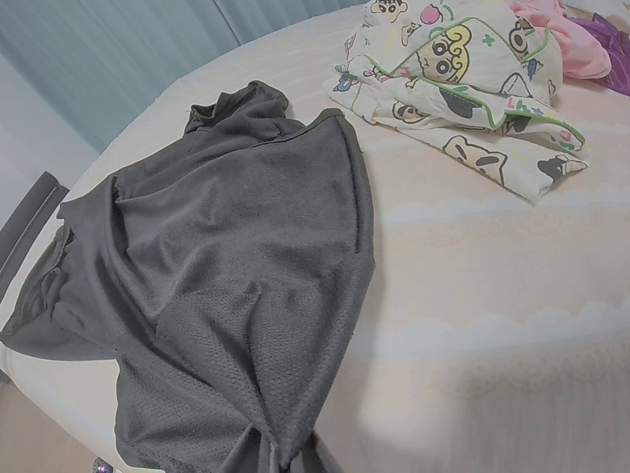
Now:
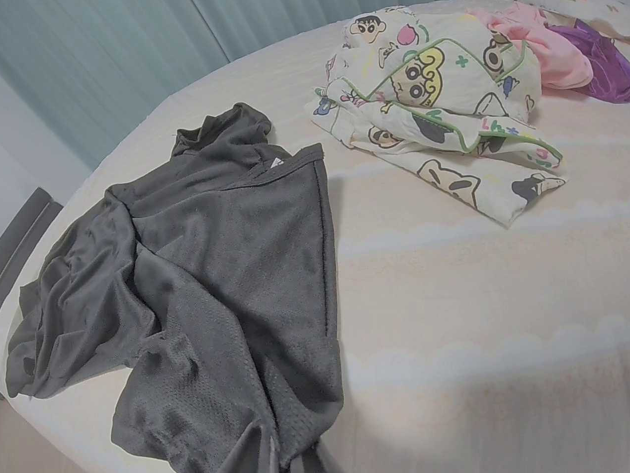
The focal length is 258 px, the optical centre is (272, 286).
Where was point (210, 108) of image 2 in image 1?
[224, 87]
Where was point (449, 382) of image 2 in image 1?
[483, 354]
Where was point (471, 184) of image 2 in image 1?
[498, 161]
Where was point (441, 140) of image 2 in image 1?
[468, 115]
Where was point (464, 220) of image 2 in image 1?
[491, 195]
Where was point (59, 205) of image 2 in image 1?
[66, 189]
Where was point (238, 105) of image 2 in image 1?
[253, 83]
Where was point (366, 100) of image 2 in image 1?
[389, 76]
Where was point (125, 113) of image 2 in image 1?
[134, 97]
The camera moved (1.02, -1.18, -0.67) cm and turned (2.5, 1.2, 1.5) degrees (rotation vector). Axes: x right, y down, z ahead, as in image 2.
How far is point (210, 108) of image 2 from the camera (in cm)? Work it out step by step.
Same point in image 1: (224, 87)
Lens distortion: too large to triangulate
Depth ≈ 50.3 cm
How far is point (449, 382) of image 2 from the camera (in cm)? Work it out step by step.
Same point in image 1: (483, 354)
Lens distortion: too large to triangulate
Depth ≈ 9.5 cm
